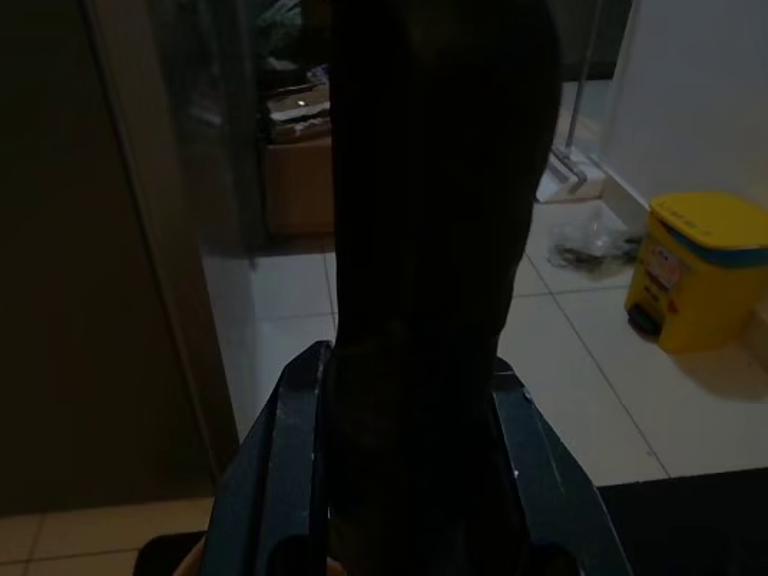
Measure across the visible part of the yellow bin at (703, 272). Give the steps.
Real size ~ 23.1 cm
Endpoints: (648, 235), (752, 306)
Size in pixels = sqrt((752 - 648)**2 + (306 - 235)**2) = 126 px
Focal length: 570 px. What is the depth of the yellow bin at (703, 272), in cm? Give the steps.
Depth = focal length * real size / size in pixels = 570 * 23.1 / 126 = 104.5 cm
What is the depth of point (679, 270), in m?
1.03
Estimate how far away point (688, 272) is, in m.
1.01
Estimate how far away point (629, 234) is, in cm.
133.0
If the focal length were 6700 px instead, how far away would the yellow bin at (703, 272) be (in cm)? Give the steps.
Depth = focal length * real size / size in pixels = 6700 * 23.1 / 126 = 1228.3 cm
